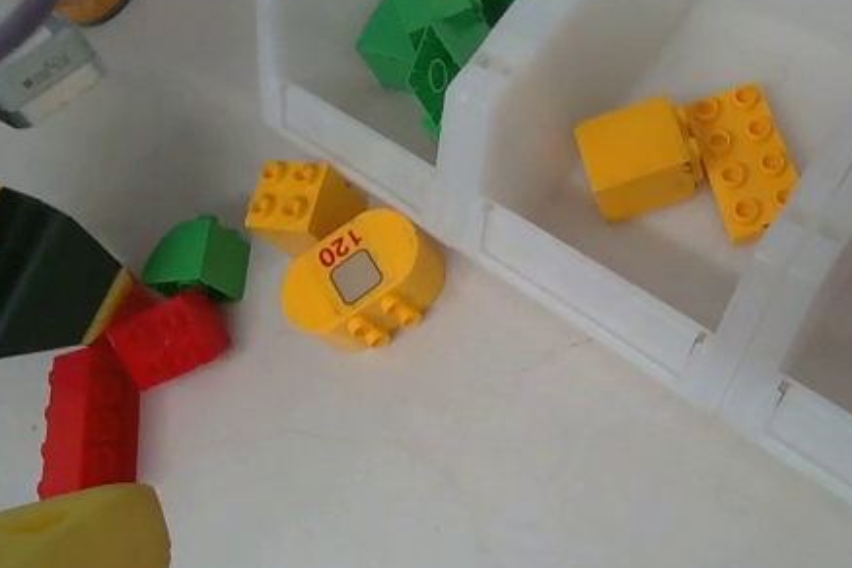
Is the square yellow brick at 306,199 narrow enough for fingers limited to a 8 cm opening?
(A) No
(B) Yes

(B) Yes

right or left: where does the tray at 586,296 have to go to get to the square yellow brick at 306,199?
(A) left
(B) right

(A) left

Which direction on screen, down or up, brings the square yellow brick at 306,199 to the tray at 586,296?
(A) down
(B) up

(A) down

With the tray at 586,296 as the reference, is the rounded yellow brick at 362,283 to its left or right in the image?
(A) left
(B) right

(A) left

